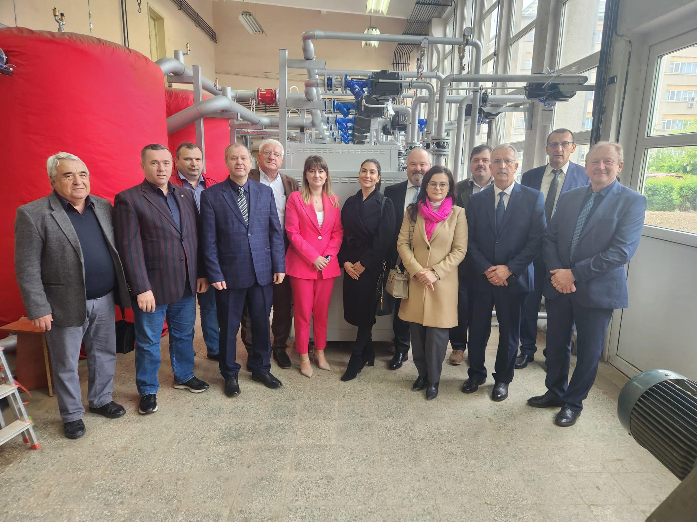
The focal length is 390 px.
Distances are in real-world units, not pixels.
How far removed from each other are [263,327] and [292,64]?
2.23 meters

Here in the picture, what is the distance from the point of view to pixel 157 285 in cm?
226

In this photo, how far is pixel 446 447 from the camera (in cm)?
205

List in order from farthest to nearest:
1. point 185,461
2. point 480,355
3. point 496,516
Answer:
point 480,355, point 185,461, point 496,516

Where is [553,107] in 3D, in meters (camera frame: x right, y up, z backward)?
(1.68, 1.26, -3.18)

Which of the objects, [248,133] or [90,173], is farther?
[248,133]

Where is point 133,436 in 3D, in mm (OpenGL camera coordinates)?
(-1175, -962, -2127)

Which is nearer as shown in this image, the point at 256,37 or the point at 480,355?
the point at 480,355

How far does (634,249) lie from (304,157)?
8.39ft

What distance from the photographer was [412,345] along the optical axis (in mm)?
2572

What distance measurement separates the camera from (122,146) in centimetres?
299

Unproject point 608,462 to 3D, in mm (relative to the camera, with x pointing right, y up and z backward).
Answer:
(1301, -1011, -1945)

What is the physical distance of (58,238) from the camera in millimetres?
1937

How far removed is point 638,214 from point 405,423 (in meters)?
1.70

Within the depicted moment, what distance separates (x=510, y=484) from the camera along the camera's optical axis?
179cm

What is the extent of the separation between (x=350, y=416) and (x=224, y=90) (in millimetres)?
5200

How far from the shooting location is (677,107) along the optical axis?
253cm

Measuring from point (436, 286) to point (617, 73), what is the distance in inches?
82.5

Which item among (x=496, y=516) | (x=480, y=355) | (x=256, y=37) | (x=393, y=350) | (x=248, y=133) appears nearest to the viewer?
(x=496, y=516)

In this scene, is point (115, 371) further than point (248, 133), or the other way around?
point (248, 133)

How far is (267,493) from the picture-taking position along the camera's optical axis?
5.70ft

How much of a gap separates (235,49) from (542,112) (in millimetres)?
11409

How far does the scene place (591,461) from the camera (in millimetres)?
1958
